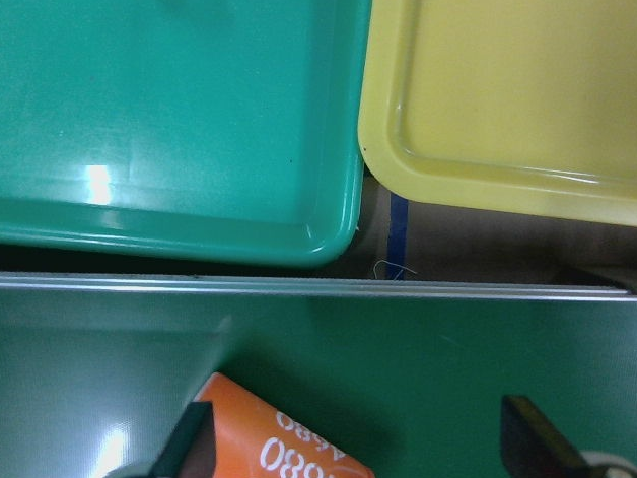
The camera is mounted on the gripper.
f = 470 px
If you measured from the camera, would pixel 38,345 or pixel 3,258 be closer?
Pixel 38,345.
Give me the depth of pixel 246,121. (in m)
About 0.258 metres.
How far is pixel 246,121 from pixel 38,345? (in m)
About 0.148 metres.
